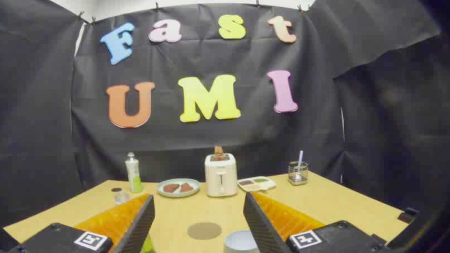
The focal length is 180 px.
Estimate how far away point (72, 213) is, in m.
0.437
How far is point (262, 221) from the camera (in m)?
0.097
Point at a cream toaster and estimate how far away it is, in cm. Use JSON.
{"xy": [221, 174], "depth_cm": 66.7}
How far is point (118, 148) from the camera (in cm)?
100.5
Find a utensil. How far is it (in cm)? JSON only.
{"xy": [298, 172], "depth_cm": 68.9}
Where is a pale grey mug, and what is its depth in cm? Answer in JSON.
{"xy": [242, 251], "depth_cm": 21.9}
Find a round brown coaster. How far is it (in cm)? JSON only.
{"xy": [204, 230], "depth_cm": 40.9}
